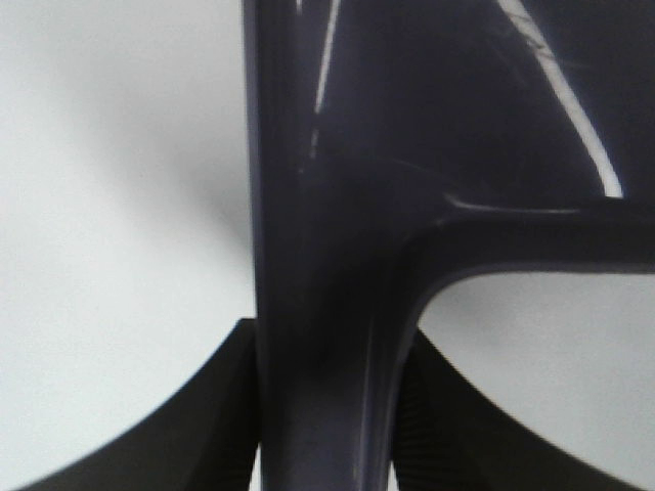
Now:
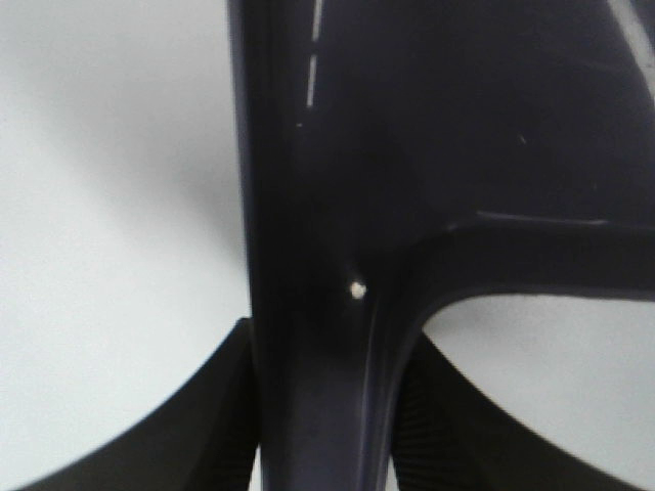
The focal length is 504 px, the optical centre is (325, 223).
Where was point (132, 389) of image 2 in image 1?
hidden
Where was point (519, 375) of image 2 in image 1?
[597, 403]
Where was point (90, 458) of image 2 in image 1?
on the gripper
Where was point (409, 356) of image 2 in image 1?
on the gripper
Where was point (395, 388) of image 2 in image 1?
on the gripper
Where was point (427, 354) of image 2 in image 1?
on the gripper
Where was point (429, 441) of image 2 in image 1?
on the gripper
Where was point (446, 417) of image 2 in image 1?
on the gripper
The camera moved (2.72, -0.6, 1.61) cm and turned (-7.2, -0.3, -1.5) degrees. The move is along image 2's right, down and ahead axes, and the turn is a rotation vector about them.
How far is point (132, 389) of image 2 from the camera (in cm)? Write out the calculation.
Same point in image 1: hidden, so can't triangulate
Depth by eye ~ 17.9 cm
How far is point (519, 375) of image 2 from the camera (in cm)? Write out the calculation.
Same point in image 1: (597, 403)
Lens distortion: small
Without the rotation = (597, 403) rotated by (7.2, 0.3, 1.5) degrees = (587, 341)
Shift in x = 587 - 519 = 68 px
Pixels from centre = 587 - 325 = 262 px
Depth = (focal length * move right - pixels from centre * move ahead) / shift = (504 * 2.72 - 262 * 1.61) / 68 = (1370.88 - 421.82) / 68 = 949.06 / 68 = 14.0 cm
